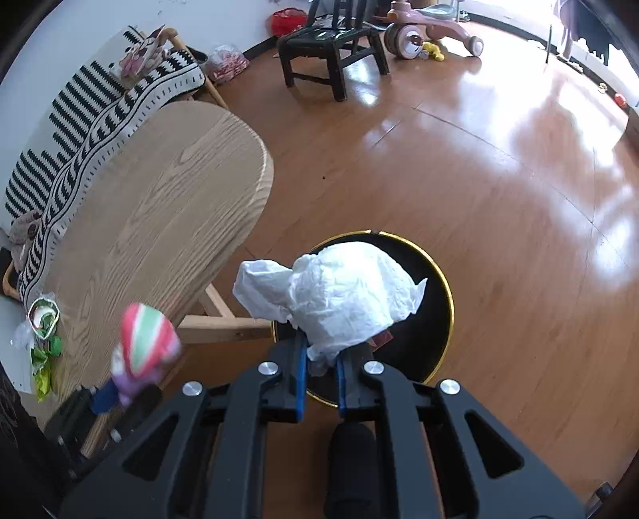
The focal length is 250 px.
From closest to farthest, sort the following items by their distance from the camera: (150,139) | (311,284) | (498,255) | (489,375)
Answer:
(311,284)
(150,139)
(489,375)
(498,255)

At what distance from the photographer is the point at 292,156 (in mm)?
830

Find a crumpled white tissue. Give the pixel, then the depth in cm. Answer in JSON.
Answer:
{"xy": [347, 303], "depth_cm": 9.7}

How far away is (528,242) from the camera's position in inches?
20.27

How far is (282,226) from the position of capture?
0.72 meters

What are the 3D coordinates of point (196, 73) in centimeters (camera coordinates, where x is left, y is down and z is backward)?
(57.1, -86.9, -76.5)

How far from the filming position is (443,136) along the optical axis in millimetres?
706

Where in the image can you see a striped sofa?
(80, 119)

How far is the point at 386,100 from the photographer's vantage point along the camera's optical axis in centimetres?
83.6

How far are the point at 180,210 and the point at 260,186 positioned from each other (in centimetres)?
8.7

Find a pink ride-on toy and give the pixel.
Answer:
[431,28]

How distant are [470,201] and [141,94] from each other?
1.33 metres

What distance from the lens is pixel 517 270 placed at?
1.651 feet

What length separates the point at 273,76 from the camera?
1.18 m

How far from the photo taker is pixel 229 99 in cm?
121.0

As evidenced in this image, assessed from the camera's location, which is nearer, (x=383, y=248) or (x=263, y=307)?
(x=263, y=307)

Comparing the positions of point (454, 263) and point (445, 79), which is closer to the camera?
point (454, 263)

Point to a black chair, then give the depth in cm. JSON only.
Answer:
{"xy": [331, 52], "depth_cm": 70.2}

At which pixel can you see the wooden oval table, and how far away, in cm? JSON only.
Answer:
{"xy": [151, 199], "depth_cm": 23.0}

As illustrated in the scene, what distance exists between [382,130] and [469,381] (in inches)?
32.84

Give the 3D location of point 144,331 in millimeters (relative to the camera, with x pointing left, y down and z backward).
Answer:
(108, 43, -118)

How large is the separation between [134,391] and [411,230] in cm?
65.0

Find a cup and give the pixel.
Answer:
(41, 331)
